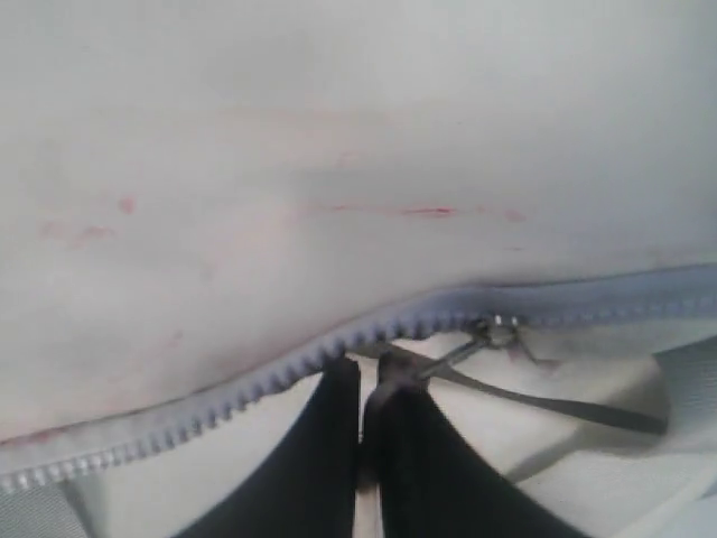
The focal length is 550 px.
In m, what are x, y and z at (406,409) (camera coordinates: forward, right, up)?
(0.091, 0.008, -0.027)

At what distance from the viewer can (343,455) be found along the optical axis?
0.081 metres

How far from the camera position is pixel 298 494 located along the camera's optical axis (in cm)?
6.9

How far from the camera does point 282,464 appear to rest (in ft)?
0.251

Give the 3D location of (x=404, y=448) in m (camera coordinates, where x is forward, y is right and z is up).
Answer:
(0.081, 0.007, -0.030)

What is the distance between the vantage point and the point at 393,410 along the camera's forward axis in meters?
0.092

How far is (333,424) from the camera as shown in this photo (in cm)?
8.8

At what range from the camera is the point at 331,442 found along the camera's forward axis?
0.271 feet

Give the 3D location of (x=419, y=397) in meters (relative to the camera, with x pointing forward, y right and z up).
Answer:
(0.097, 0.011, -0.027)

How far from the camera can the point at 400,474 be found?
0.076m

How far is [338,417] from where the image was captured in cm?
9.0

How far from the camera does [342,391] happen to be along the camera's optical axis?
0.323ft
